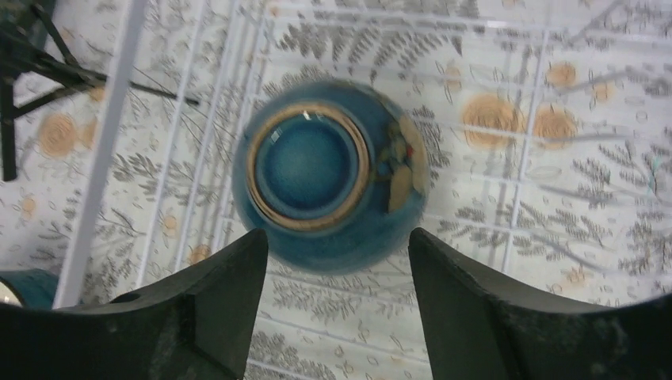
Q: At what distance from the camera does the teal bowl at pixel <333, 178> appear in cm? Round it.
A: 16 cm
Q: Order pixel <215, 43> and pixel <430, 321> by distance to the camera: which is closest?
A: pixel <430, 321>
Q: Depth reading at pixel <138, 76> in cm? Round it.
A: 29 cm
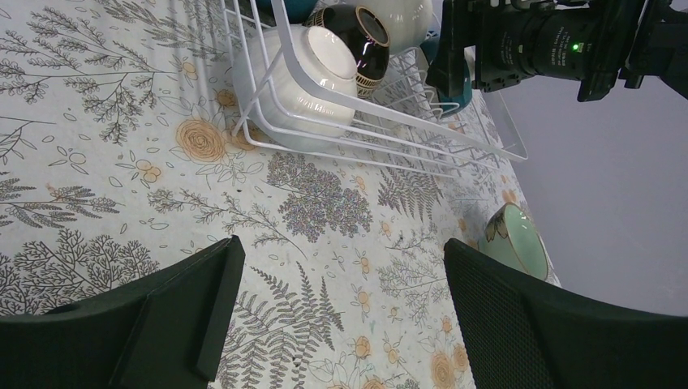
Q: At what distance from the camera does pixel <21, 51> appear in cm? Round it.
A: 22 cm
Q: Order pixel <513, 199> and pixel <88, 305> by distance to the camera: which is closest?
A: pixel <88, 305>
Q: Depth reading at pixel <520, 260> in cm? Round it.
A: 46 cm
